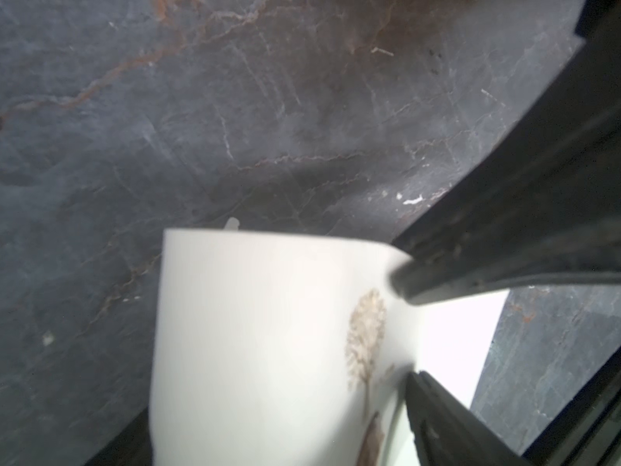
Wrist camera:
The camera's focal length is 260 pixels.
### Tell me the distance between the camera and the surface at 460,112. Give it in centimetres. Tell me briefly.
About 15.9 cm from the camera.

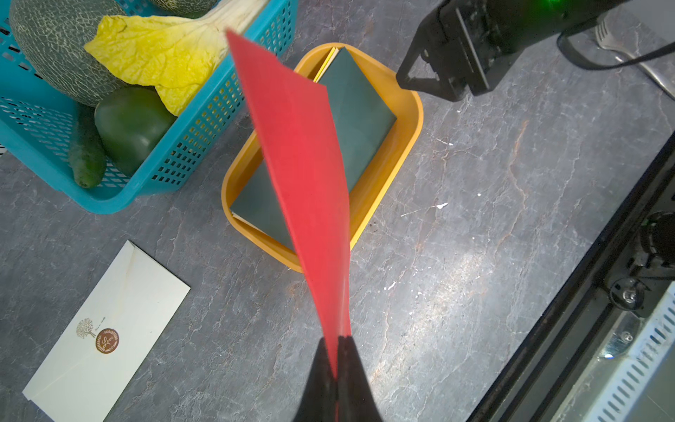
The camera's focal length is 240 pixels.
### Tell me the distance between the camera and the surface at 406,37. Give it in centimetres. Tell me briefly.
About 35.7 cm from the camera.

